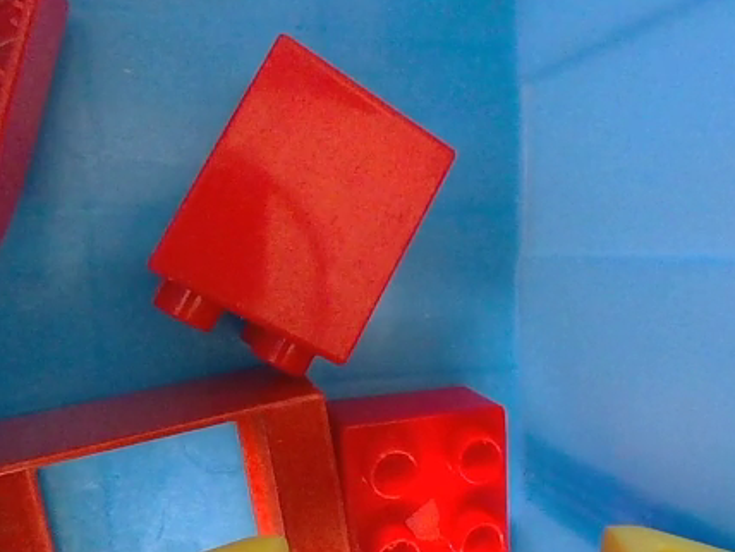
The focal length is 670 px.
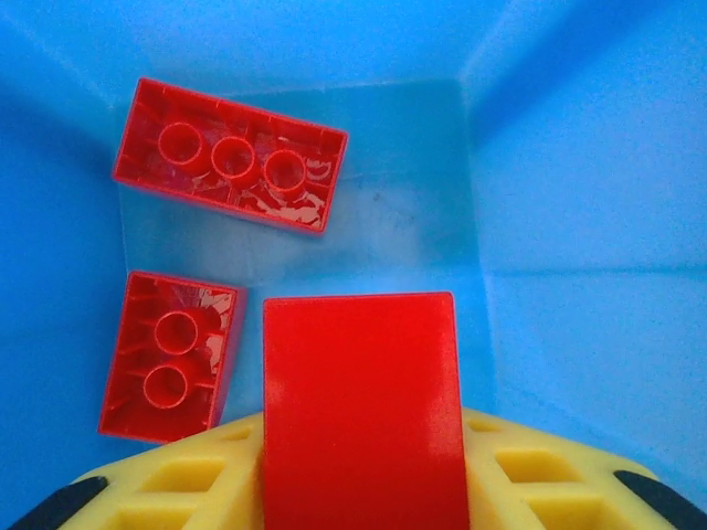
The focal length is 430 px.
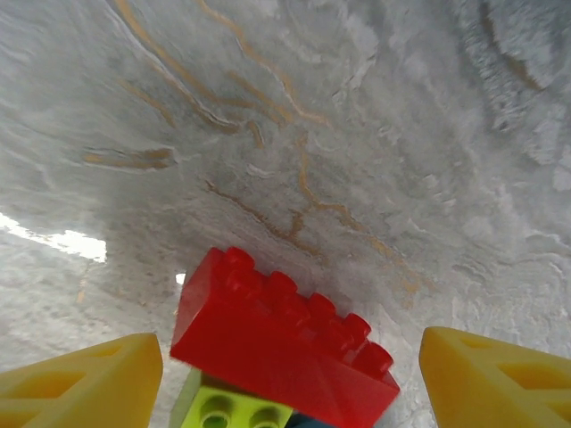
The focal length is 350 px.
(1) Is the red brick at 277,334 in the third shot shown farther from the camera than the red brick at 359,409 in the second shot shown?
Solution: Yes.
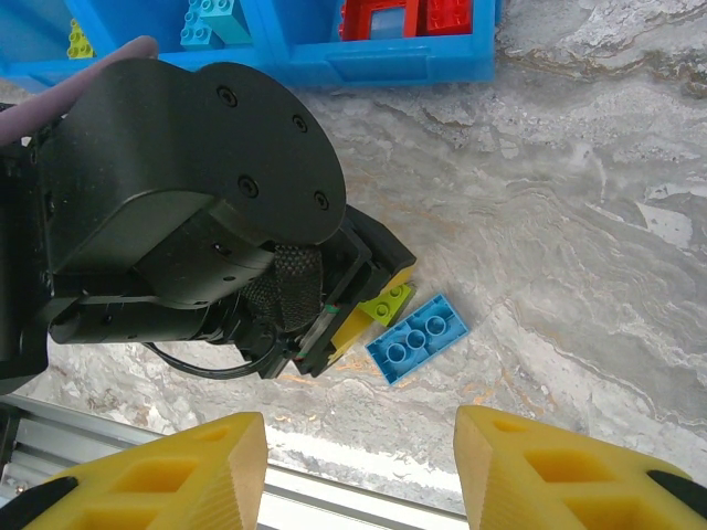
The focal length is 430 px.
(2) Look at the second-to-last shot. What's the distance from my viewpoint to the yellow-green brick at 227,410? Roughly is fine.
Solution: About 10 cm.
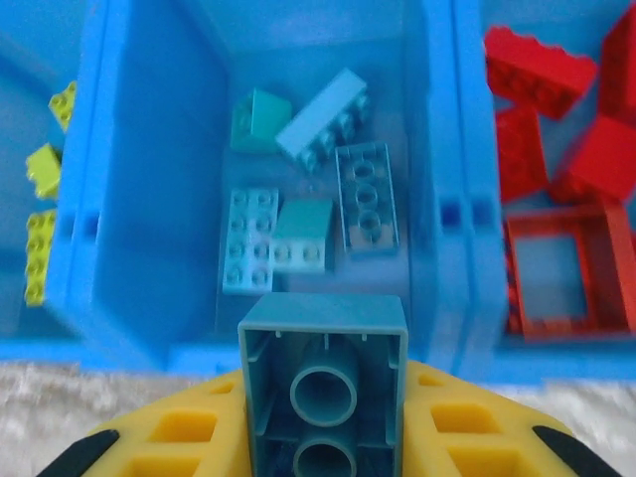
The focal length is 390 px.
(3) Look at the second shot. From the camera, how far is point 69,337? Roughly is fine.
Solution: About 12 cm.
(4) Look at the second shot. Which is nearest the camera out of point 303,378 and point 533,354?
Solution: Point 303,378.
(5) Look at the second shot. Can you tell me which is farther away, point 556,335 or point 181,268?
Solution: Point 181,268.
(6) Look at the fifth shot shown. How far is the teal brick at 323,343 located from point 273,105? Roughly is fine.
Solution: About 21 cm.
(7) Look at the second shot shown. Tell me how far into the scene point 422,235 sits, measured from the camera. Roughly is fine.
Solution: About 16 cm.
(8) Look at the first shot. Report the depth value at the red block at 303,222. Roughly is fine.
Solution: About 10 cm.
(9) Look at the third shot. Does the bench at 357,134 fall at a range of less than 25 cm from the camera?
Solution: Yes.
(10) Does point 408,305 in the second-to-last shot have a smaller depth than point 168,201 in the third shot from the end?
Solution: No.
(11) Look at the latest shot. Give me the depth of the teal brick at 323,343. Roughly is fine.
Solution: About 7 cm.
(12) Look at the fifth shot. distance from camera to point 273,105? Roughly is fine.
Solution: About 25 cm.
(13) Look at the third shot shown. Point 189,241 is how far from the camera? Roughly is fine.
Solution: About 11 cm.
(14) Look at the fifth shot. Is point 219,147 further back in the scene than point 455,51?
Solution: Yes.
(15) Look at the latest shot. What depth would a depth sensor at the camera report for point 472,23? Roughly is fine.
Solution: About 15 cm.
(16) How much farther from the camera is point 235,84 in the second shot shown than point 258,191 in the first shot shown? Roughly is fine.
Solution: 5 cm.
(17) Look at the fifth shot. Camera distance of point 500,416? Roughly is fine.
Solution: About 6 cm.
